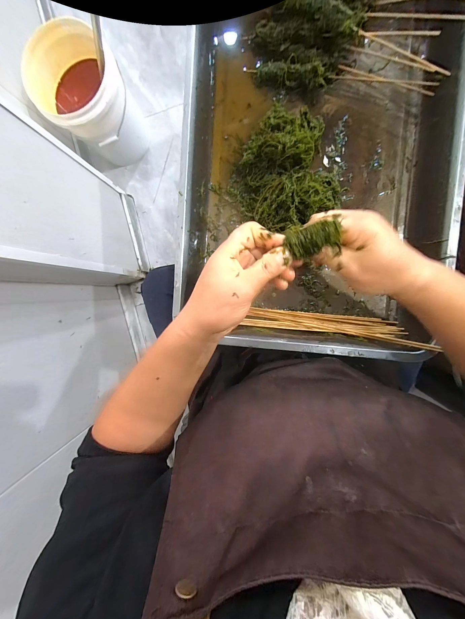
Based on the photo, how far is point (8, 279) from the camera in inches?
22.58

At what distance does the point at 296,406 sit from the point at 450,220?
12.75 inches

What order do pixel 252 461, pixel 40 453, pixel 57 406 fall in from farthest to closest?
1. pixel 57 406
2. pixel 40 453
3. pixel 252 461

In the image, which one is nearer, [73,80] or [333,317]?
[333,317]

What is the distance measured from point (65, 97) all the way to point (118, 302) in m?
0.766

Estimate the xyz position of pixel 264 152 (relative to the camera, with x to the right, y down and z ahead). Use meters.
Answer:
(0.049, -0.239, 0.362)

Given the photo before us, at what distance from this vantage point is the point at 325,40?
1.178 feet

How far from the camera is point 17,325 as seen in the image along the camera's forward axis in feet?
1.882

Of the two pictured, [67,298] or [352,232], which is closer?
[352,232]

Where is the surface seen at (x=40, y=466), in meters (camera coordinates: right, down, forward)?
(-0.450, 0.369, 0.554)

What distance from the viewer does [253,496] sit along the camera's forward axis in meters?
0.184

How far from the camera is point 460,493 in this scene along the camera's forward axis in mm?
164

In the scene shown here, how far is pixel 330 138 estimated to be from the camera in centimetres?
39.5

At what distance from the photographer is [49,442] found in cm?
59.5

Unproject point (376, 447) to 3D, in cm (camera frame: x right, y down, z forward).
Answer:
(12.8, 12.3, 21.0)

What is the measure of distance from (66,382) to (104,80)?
952 millimetres

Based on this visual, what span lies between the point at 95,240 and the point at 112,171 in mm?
536

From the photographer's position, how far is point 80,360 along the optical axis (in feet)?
2.460

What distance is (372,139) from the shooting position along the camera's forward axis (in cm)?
38.4

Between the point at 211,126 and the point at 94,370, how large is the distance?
2.536 ft

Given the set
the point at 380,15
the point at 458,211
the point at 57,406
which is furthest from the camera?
the point at 57,406

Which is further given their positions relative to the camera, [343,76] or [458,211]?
[343,76]

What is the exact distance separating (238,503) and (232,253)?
0.694 ft
